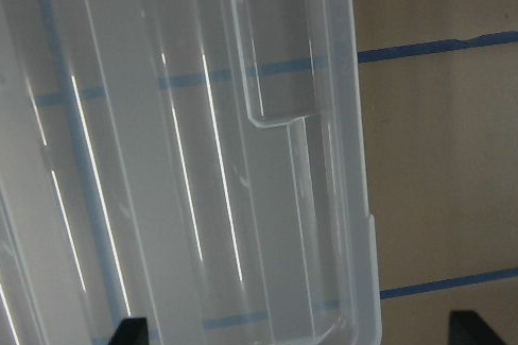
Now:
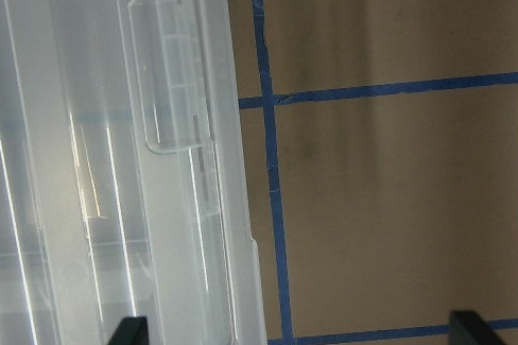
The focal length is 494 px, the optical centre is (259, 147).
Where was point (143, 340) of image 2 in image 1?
on the gripper
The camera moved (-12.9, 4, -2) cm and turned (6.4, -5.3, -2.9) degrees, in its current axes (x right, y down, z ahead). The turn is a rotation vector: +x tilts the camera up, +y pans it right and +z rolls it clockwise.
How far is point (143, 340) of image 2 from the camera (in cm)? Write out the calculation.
Match in image 1: it moves with the camera, so can't triangulate
Depth ≈ 13.9 cm
